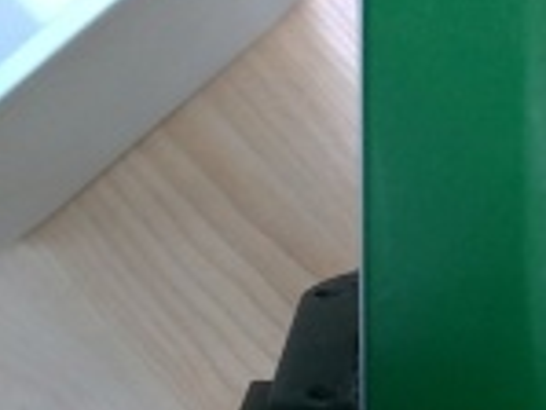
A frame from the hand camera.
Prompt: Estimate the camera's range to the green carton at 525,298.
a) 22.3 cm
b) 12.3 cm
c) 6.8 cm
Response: c) 6.8 cm

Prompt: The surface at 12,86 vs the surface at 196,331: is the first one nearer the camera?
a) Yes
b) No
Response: a) Yes

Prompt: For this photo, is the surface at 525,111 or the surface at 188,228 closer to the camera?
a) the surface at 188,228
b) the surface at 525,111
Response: b) the surface at 525,111

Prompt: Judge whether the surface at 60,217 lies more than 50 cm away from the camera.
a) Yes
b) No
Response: b) No

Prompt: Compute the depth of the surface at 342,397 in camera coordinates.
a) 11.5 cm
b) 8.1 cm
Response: b) 8.1 cm

